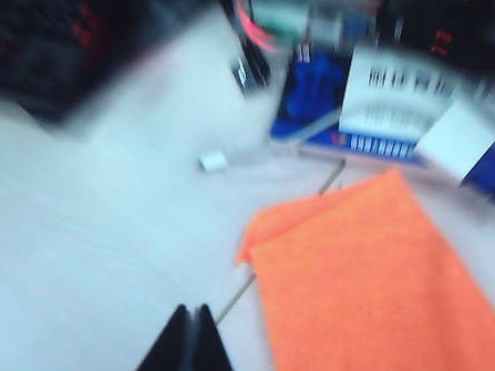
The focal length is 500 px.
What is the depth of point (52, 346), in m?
0.375
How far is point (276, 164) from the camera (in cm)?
42.1
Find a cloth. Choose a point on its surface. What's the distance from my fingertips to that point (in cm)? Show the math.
Where the fingertips would meet: pixel (191, 311), depth ≈ 9.6 cm
Cloth: pixel (371, 299), depth ≈ 33.7 cm
Forward = object depth - fingertip depth = 33.7 - 9.6 = 24.1 cm
Right of the fingertips ≈ 9.7 cm
Down from the fingertips ≈ 8.6 cm
Total distance = √(forward² + right² + down²) = √(24.1² + 9.7² + 8.6²) = 27.4 cm
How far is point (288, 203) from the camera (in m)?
0.390
